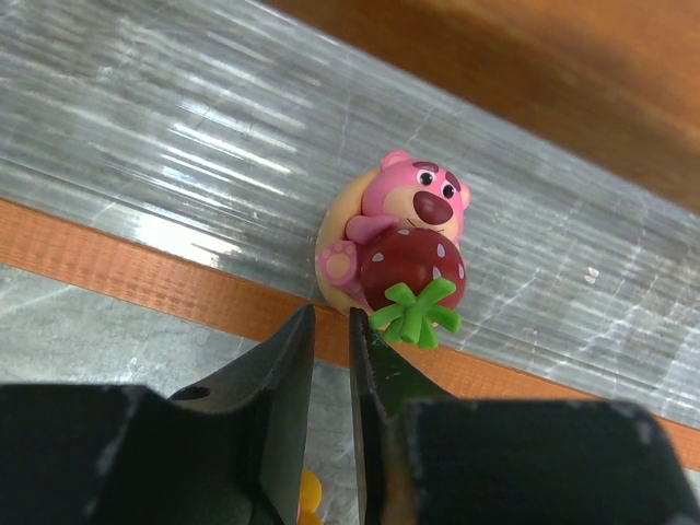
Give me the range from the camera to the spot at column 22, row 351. around 16.0 centimeters
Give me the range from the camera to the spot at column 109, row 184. around 16.7 centimeters
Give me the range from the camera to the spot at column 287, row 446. around 8.5 centimeters
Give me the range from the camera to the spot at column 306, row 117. around 18.8 centimeters
